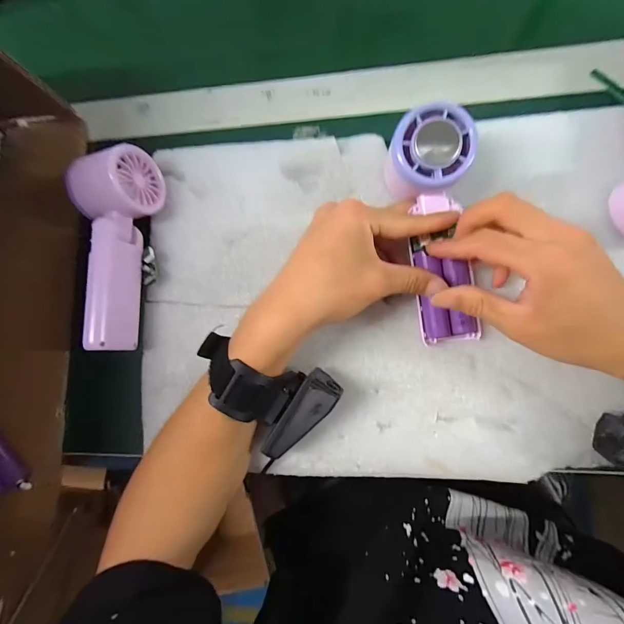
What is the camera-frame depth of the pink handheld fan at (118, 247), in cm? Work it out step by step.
Opposite edges: (111, 146), (132, 350)
Real size parallel to the image plane ≈ 16.9 cm
Apparent size = √((132 - 111)² + (350 - 146)²) = 205 px
Focal length ≈ 340 px
Distance from the camera = focal length · real size / apparent size = 340 · 16.9 / 205 = 28.0 cm
